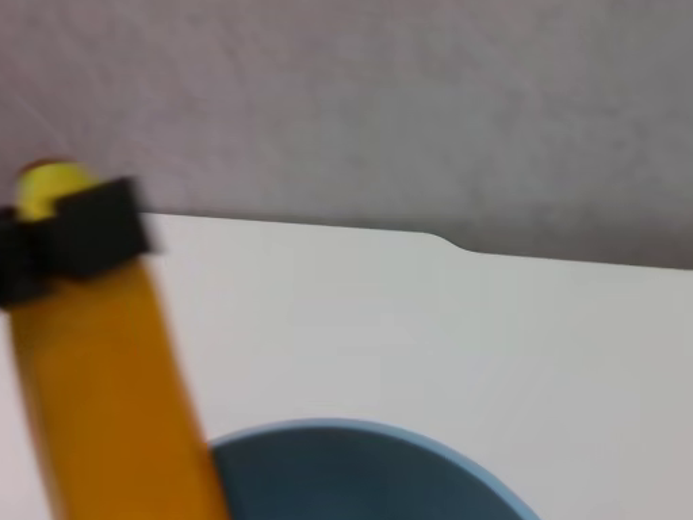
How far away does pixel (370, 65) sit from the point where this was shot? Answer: ~23.3 in
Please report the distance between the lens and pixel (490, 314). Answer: ~20.5 in
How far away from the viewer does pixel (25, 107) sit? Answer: ~32.7 in
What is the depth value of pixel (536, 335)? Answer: ~19.4 in
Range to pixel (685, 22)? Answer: ~18.3 in
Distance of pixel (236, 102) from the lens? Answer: ~26.7 in
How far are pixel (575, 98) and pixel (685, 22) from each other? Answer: ~3.2 in
